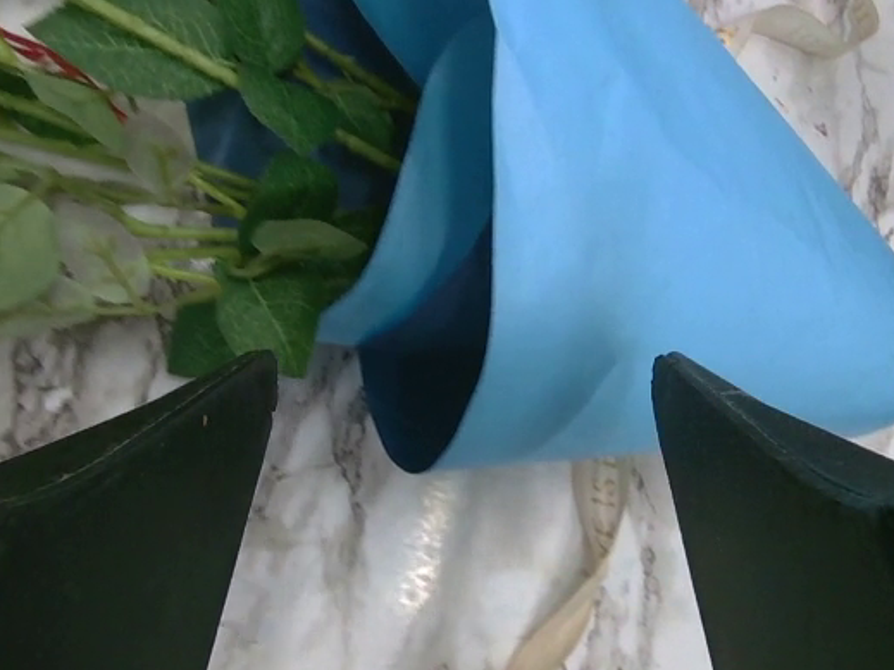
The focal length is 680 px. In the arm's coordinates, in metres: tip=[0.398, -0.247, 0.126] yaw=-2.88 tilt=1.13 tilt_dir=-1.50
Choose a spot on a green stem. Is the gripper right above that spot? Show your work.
Green stem: at (112, 12)
Going straight down, the gripper lands at: (378, 391)
Error right in the image ≈ -0.087 m
Error up in the image ≈ 0.101 m
Image right, in the arm's axes = (cos(yaw), sin(yaw)) = (cos(-2.88), sin(-2.88)) = (-0.966, -0.259)
Image up, in the arm's axes = (-sin(yaw), cos(yaw)) = (0.259, -0.966)
Move = error right * image right + error up * image up = -0.087 * (-0.966, -0.259) + 0.101 * (0.259, -0.966) = (0.110, -0.075) m
Target = tip + move = (0.398, -0.247) + (0.110, -0.075) = (0.508, -0.322) m
Distance to move = sqrt(0.110^2 + (-0.075)^2) = 0.133 m
Lined up (within 0.02 m)? 0.133 >= 0.02, so no
